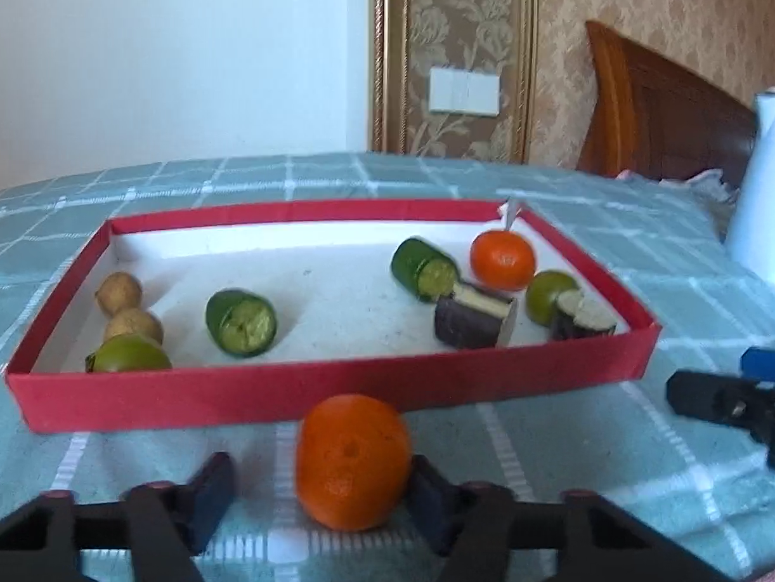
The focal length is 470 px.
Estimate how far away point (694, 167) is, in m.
1.068
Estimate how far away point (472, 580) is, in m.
0.065
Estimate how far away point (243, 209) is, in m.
0.322
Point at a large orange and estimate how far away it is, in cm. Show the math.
Pixel: (352, 457)
Edges: (350, 531), (356, 394)
Apparent size = √((356 - 350)² + (531 - 394)²) = 137 px
True size ≈ 4.2 cm
Distance = focal length × true size / apparent size = 470 × 4.2 / 137 = 14.4 cm
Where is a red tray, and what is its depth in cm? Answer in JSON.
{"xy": [250, 391], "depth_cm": 17.6}
